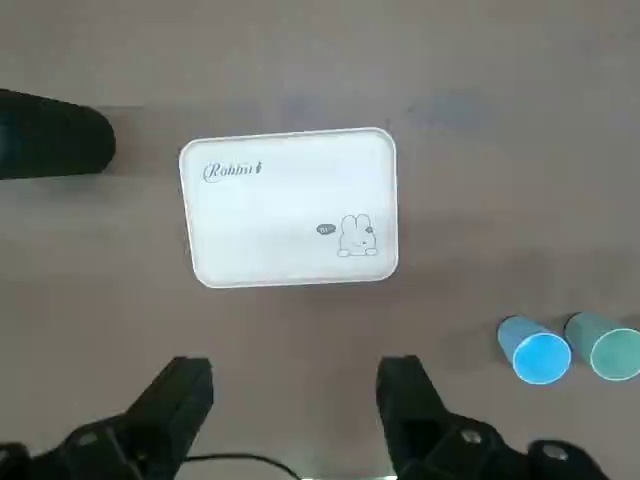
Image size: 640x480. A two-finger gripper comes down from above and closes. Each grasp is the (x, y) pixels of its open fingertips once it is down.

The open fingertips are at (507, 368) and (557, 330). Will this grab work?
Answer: Yes

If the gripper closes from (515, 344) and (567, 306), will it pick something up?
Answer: No

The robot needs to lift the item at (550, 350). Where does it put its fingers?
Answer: [[506, 368], [555, 326]]

